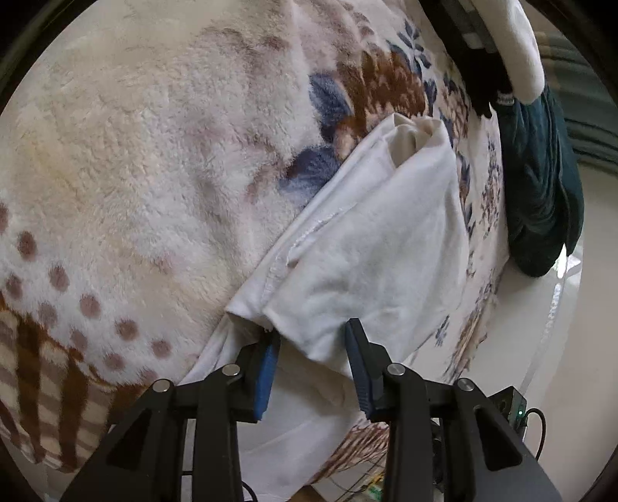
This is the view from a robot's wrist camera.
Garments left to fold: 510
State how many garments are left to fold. 510 garments
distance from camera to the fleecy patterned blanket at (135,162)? 7.6 cm
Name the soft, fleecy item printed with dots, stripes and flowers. a blanket
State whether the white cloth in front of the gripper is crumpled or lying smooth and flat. crumpled
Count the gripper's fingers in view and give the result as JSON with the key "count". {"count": 2}
